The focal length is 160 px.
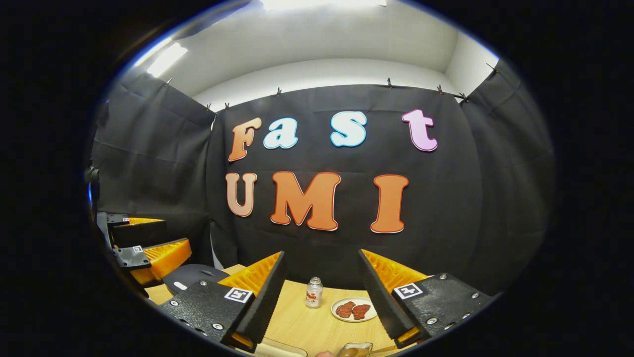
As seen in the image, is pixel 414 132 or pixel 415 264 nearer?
pixel 415 264

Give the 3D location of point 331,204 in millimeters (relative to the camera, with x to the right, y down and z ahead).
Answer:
(65, 126, 763)

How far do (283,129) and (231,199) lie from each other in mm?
628

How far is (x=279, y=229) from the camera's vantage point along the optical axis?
82.8cm

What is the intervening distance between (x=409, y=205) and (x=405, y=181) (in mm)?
130

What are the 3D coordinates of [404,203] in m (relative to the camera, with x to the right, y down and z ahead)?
(0.408, 0.120, 0.663)

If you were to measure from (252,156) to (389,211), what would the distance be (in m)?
0.86

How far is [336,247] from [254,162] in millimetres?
731

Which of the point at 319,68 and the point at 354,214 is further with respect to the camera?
the point at 319,68

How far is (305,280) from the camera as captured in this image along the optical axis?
74.0 centimetres

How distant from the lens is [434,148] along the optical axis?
65.5cm

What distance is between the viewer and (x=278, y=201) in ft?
2.78

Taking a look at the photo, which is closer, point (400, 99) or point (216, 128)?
point (400, 99)

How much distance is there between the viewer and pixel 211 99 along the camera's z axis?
4.047 feet

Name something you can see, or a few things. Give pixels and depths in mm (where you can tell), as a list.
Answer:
- small bottle (313,292): 456 mm
- wooden spoon (352,352)

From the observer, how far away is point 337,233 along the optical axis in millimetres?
736

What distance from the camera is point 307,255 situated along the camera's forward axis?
2.501 feet

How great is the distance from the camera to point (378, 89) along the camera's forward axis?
787 millimetres
